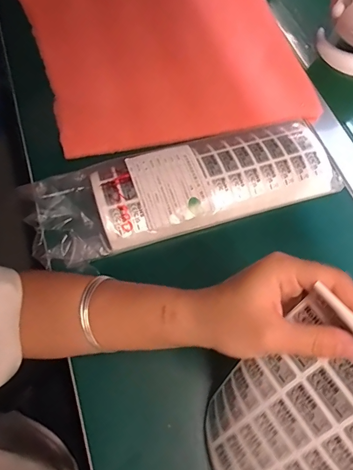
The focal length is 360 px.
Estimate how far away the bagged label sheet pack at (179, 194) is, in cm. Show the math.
Edge pixels: (32, 242), (326, 153)
Real size ≈ 34.6 cm
Size in pixels = √((326 - 32)² + (242 - 153)²) = 307 px
Depth = focal length · real size / size in pixels = 360 · 34.6 / 307 = 40.6 cm
